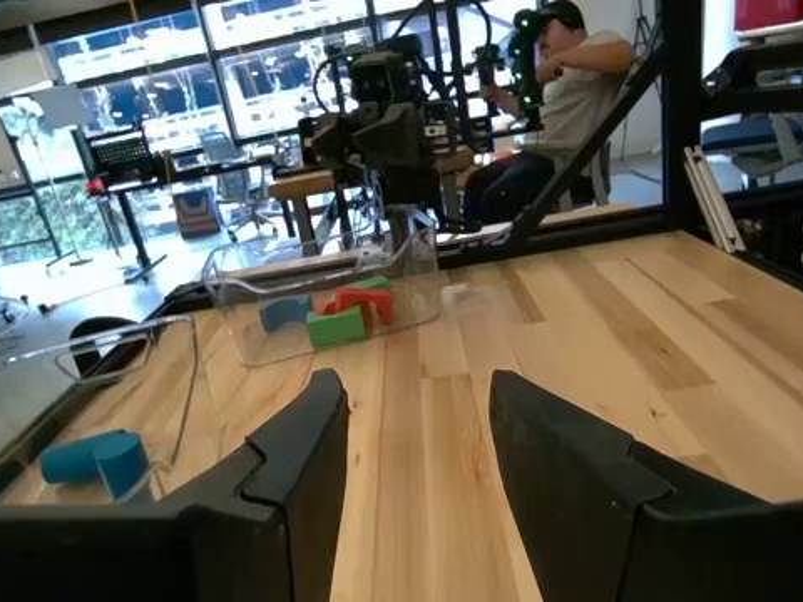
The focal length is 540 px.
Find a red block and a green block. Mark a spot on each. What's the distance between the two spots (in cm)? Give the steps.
Red block: at (353, 298), depth ≈ 51.6 cm
Green block: at (335, 328), depth ≈ 52.1 cm
Difference in the image plane ≈ 3.4 cm
Depth difference = 52.1 - 51.6 = 0.5 cm
Straight-line distance = √(difference in the image plane² + depth difference²) = √(3.4² + 0.5²) = 3.4 cm
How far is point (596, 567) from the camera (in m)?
0.07
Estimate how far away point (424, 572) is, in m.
0.27
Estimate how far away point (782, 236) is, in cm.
72.2
